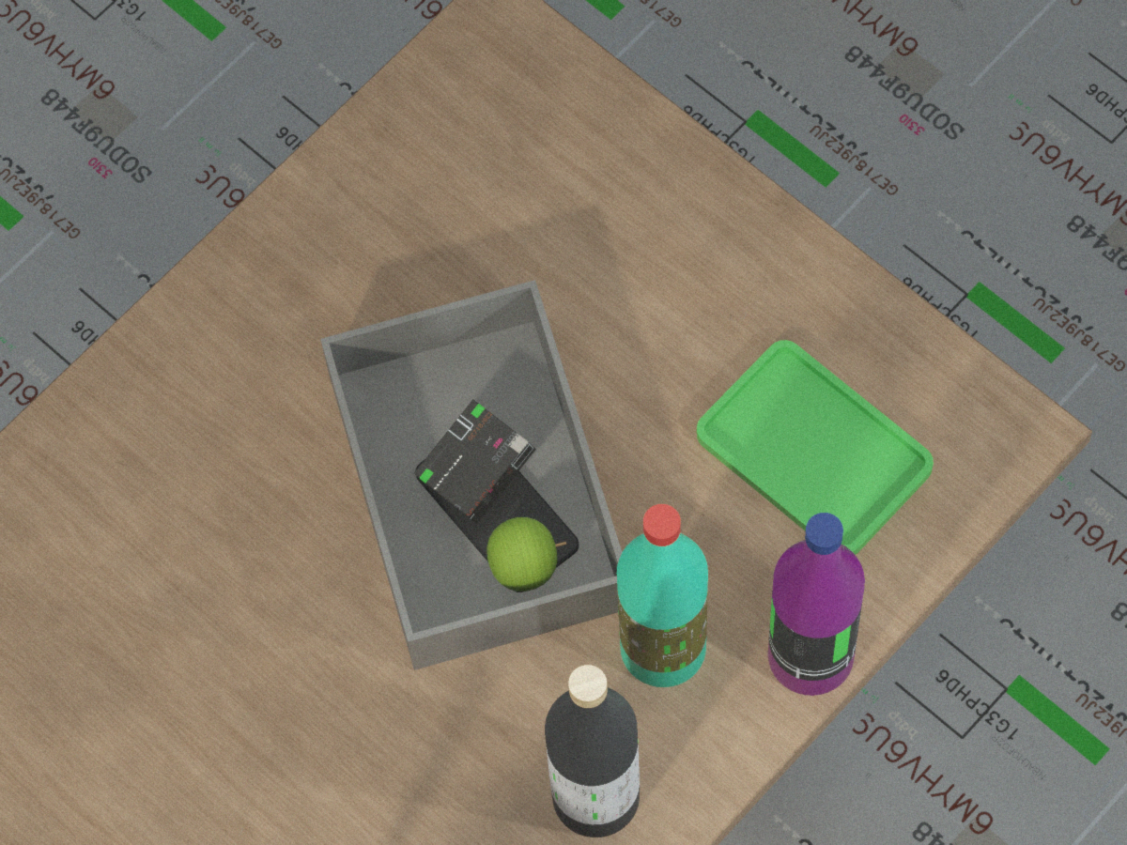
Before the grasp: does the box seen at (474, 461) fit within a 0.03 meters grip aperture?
No.

